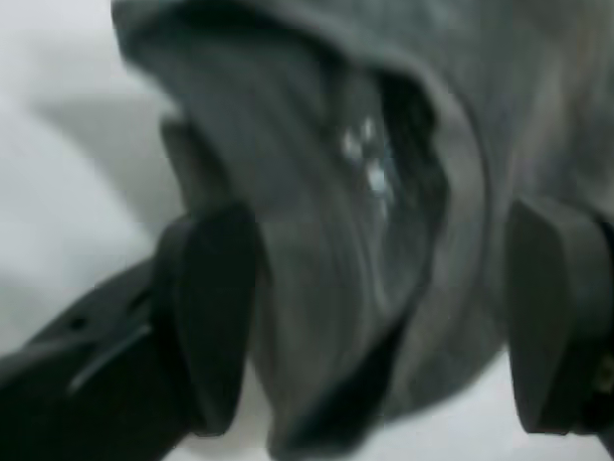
| the spot at pixel (113,190) range from camera | 231 millimetres |
| the spot at pixel (44,42) range from camera | 248 millimetres |
| the spot at pixel (48,37) range from camera | 249 millimetres |
| the spot at pixel (225,327) range from camera | 101 millimetres |
| the spot at pixel (231,247) range from camera | 105 millimetres |
| the spot at pixel (6,142) range from camera | 235 millimetres |
| depth to the spot at pixel (599,334) | 71 millimetres |
| real distance the spot at pixel (599,334) to the spot at pixel (44,42) | 246 millimetres |
